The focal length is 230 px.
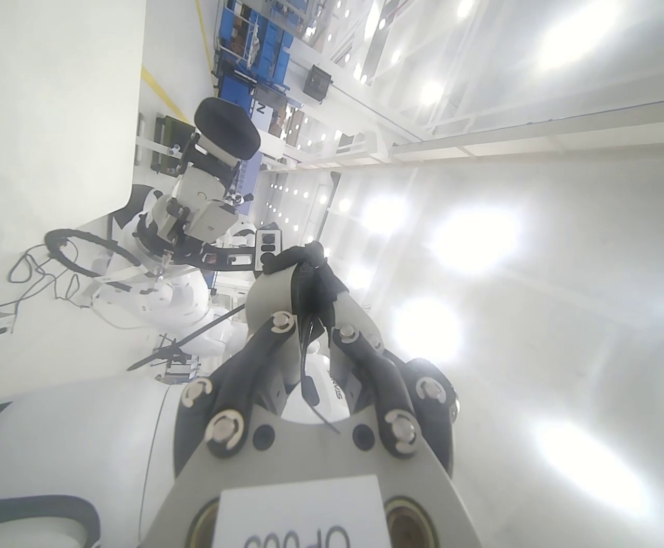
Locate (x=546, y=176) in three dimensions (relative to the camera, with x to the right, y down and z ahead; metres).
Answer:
(2.011, -0.851, 2.049)

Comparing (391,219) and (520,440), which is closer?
(520,440)

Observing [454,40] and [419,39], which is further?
[419,39]

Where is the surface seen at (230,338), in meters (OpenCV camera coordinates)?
(-0.190, 0.141, 0.491)

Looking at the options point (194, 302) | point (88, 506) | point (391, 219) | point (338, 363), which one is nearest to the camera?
point (338, 363)

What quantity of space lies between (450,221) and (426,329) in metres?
1.284

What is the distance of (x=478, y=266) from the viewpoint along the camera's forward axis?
7.627ft

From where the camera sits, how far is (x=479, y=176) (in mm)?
2638

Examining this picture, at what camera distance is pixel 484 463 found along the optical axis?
6.814ft

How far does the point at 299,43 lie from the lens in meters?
3.583

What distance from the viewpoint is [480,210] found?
2.472 m

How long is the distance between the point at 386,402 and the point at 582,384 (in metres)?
2.391

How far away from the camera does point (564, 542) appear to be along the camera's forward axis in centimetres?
155.3

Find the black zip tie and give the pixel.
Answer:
[304, 361]

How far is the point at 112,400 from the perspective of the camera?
28.3 centimetres

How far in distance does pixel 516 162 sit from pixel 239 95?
14.387 feet

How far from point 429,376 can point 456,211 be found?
318.4cm

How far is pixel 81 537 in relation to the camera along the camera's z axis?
0.202 metres
